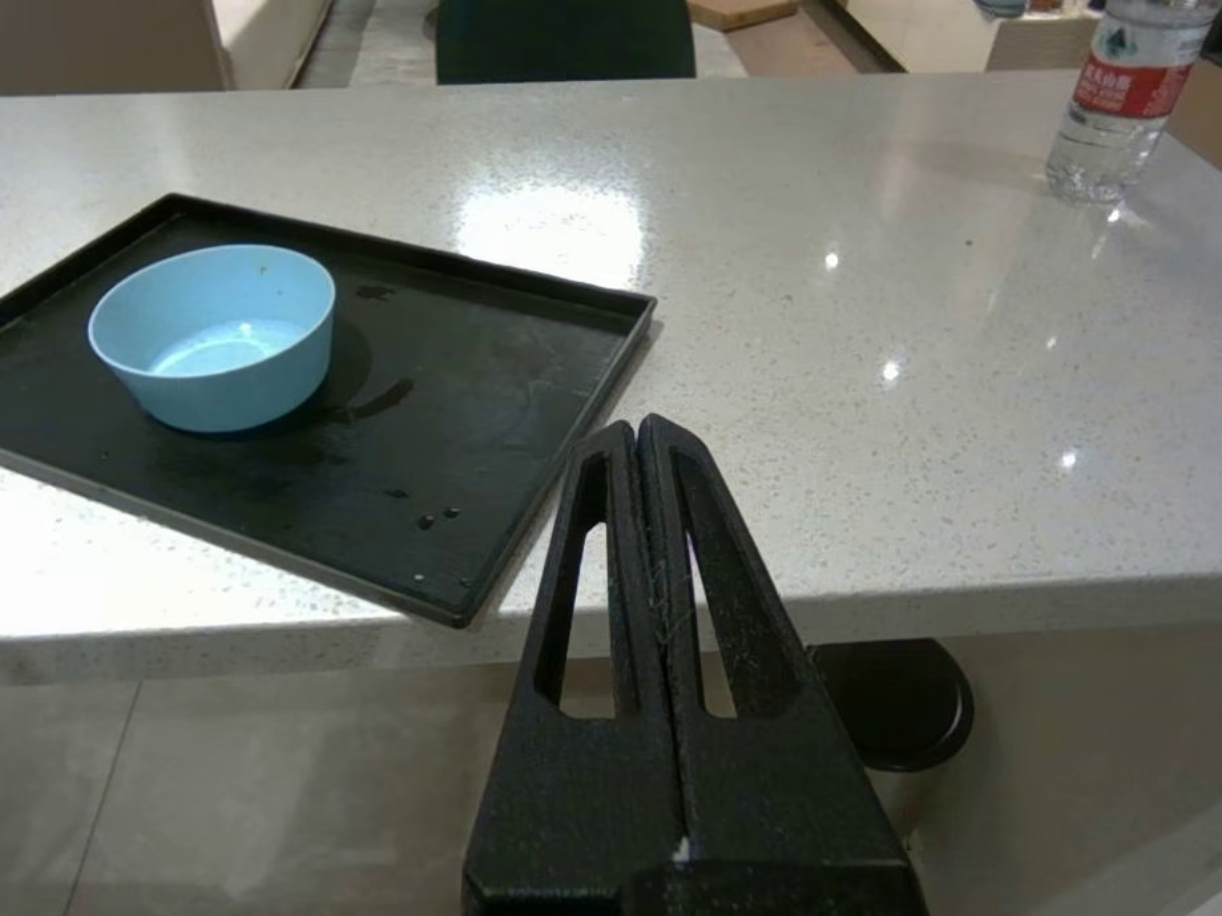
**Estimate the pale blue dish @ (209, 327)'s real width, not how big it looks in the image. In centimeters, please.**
12.1 cm

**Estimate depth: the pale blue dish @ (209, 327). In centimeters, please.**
48.8 cm

